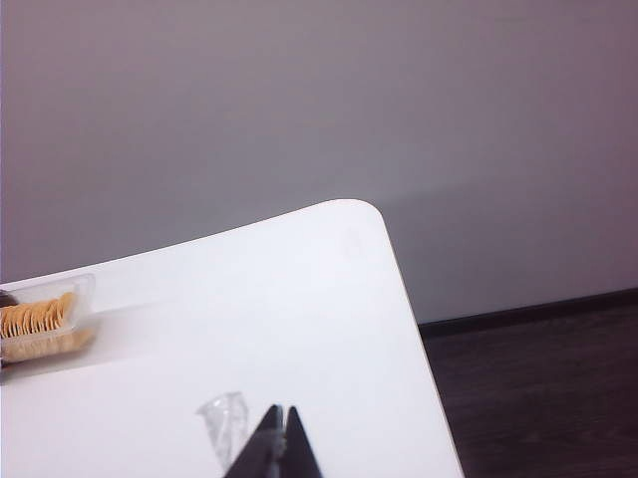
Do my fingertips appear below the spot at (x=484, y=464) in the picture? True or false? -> False.
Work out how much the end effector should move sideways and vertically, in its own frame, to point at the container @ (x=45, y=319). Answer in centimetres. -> 22.0 to the left, 16.6 down
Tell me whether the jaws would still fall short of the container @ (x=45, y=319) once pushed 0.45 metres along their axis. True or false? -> False.
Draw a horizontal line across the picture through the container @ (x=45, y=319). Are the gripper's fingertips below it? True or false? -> True.
